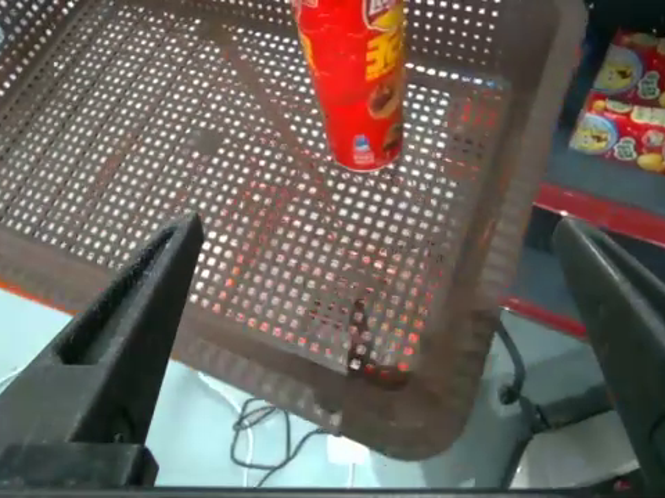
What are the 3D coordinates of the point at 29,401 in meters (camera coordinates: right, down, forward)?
(-0.049, 0.025, 0.073)

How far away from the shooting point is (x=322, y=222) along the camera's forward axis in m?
0.364

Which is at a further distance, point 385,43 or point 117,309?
point 385,43

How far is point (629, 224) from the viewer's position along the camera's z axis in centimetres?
60.8

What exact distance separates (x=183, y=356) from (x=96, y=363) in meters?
0.198

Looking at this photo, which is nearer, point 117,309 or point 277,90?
point 117,309

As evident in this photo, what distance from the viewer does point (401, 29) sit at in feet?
0.861

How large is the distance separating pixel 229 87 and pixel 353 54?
20.5cm

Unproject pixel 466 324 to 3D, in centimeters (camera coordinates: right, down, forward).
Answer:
(7.5, 4.2, 25.3)

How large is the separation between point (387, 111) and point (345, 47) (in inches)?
2.72

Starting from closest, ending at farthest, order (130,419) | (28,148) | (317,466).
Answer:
(130,419) → (28,148) → (317,466)

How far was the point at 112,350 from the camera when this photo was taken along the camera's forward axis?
8.2 cm

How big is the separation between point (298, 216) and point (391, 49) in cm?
15.1

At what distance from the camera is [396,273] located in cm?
34.0

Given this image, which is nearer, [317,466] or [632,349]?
[632,349]

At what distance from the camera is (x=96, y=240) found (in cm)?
38.4

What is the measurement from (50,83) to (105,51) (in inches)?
2.46

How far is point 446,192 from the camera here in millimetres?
360

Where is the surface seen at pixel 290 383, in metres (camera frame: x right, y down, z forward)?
(-0.024, 0.076, 0.256)

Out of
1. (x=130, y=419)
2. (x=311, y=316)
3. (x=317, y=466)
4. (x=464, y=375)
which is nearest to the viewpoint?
(x=130, y=419)

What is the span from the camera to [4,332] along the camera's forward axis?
1212 millimetres

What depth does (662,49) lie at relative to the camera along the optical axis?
0.598 meters

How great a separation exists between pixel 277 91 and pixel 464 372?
0.984 ft
